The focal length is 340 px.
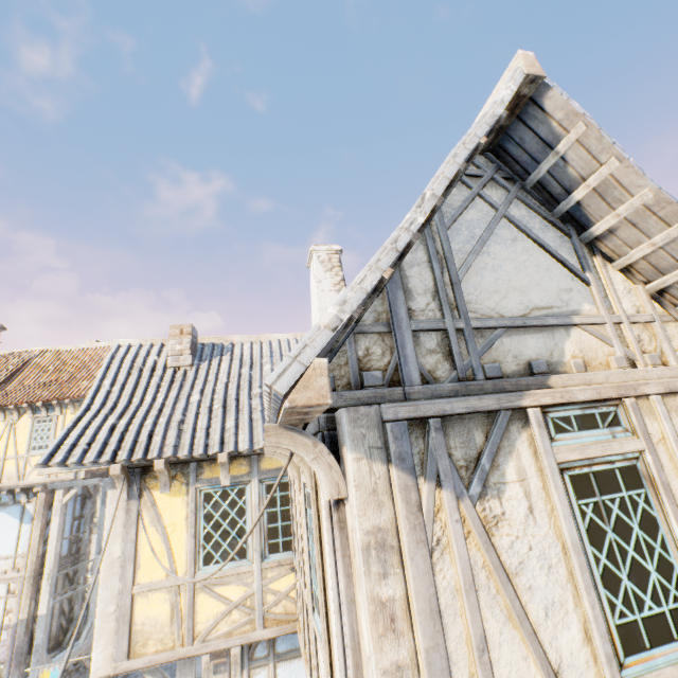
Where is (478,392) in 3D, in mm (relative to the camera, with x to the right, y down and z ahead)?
(1157, 444, 2816)

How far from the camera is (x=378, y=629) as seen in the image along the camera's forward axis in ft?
6.76

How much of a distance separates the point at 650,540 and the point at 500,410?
4.88 ft

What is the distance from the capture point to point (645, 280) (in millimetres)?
3645

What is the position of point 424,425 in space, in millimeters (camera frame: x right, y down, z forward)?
(644, 652, 2561)

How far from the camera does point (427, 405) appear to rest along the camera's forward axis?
257 centimetres

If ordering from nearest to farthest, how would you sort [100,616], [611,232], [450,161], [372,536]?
1. [372,536]
2. [450,161]
3. [611,232]
4. [100,616]

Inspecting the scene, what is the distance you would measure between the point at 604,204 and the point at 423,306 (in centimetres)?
224

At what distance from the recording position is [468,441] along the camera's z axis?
2.59 m

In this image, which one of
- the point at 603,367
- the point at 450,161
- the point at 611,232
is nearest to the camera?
the point at 450,161

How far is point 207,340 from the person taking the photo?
900cm

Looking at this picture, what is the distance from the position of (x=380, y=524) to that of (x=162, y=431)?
17.1 feet

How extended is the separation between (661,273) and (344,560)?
163 inches

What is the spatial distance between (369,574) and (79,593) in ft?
59.9

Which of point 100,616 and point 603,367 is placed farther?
point 100,616

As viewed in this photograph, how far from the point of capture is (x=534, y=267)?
3.50 m

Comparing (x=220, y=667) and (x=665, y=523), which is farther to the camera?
(x=220, y=667)

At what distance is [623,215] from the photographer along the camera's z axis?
334 centimetres

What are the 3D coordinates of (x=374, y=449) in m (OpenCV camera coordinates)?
(0.25, 0.79, 2.42)

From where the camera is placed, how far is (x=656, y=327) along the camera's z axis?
139 inches

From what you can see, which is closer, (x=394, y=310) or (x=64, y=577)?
(x=394, y=310)

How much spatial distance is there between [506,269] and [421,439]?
2008mm

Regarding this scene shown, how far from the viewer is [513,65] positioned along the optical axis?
3.26 meters
